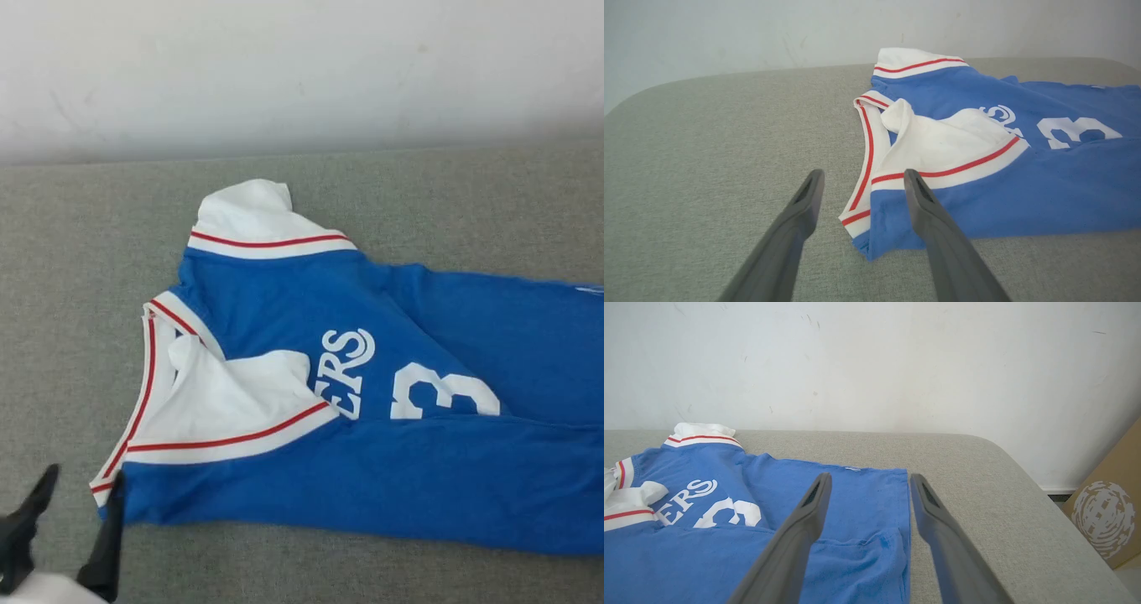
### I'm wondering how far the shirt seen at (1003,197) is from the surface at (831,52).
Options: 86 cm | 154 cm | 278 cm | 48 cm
48 cm

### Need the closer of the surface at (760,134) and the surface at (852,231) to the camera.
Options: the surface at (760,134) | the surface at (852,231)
the surface at (852,231)

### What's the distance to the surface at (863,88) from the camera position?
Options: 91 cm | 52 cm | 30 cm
30 cm

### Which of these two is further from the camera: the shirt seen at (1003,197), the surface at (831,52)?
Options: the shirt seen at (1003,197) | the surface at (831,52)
the surface at (831,52)

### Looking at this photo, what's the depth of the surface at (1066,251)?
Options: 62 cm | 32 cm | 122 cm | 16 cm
16 cm

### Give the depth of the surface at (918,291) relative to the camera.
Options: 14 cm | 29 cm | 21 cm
14 cm

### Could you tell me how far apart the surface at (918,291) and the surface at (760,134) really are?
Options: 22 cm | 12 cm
22 cm

